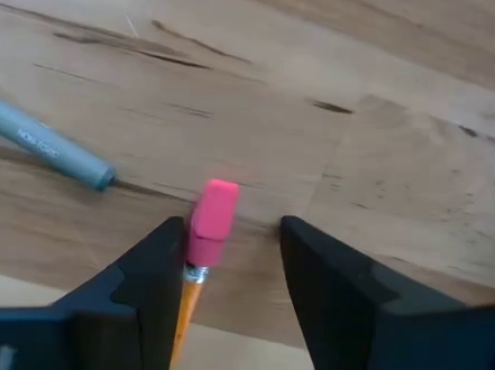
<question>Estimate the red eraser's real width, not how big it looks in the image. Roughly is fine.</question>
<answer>1 cm</answer>
